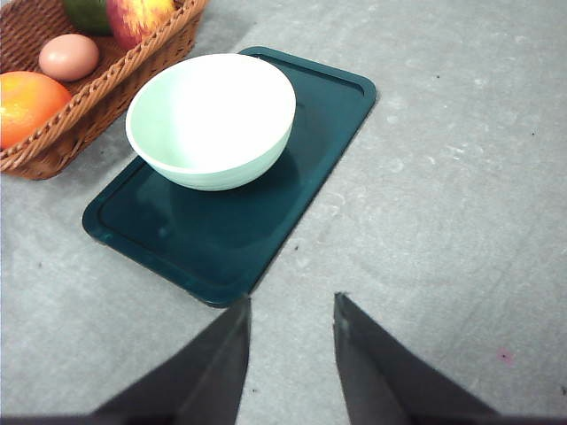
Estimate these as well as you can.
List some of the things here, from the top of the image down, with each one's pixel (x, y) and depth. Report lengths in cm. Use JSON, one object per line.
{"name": "brown egg", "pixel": [73, 57], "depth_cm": 40.1}
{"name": "brown wicker basket", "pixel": [100, 97], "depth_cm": 34.3}
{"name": "orange fruit", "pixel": [28, 99], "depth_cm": 33.6}
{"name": "light green bowl", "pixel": [220, 121], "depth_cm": 36.7}
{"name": "dark green tray", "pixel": [216, 246], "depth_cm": 31.5}

